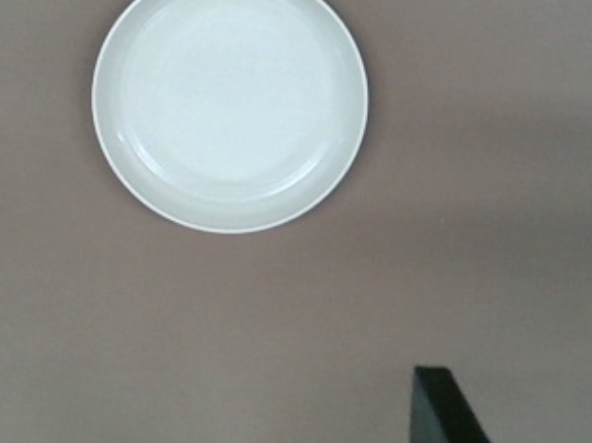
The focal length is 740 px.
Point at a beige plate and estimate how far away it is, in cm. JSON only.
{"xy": [229, 97], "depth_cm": 55.0}
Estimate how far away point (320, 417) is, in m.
0.619
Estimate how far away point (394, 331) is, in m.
0.598
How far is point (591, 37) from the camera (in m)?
0.539
